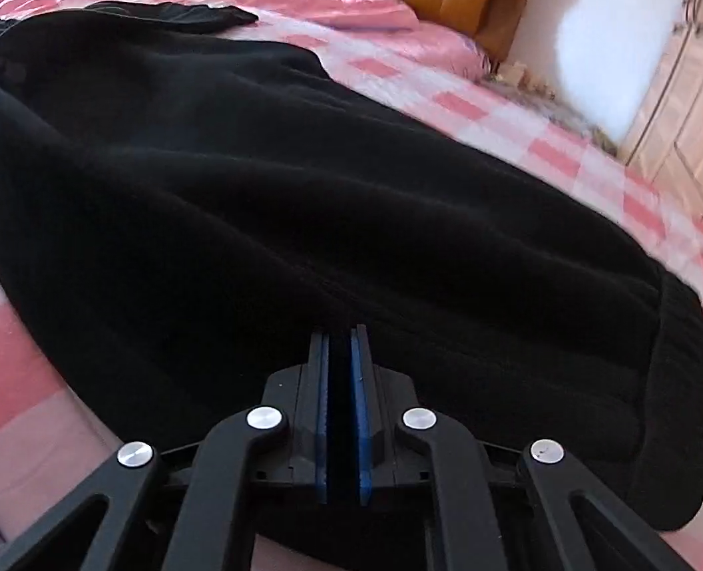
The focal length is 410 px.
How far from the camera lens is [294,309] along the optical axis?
0.563 feet

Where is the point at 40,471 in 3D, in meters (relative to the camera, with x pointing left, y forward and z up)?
(0.119, 0.115, -0.078)

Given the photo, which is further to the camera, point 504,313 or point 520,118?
point 520,118

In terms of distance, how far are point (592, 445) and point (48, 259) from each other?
0.897ft

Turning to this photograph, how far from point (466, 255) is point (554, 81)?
1.717 meters

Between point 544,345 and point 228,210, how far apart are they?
0.176 m

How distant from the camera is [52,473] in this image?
0.116m

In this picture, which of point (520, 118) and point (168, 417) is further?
point (520, 118)

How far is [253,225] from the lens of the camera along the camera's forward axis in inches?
7.99

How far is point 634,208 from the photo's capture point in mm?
370

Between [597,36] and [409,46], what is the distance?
90.7 centimetres

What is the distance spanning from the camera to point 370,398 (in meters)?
0.089

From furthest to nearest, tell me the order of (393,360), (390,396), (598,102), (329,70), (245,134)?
(598,102), (329,70), (245,134), (393,360), (390,396)

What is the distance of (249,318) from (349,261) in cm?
5.5

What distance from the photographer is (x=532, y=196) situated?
0.837 ft

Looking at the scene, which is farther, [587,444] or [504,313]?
[504,313]

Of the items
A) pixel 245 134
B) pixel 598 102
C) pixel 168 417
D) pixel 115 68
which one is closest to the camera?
pixel 168 417

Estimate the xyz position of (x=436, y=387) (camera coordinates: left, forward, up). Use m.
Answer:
(-0.034, 0.162, -0.042)

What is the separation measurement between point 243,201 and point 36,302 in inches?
4.76

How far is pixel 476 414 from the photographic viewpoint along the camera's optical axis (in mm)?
156

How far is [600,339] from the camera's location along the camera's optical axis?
19.3cm

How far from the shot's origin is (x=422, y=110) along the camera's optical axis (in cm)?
39.3

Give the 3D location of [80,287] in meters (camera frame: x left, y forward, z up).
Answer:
(0.129, 0.167, -0.004)
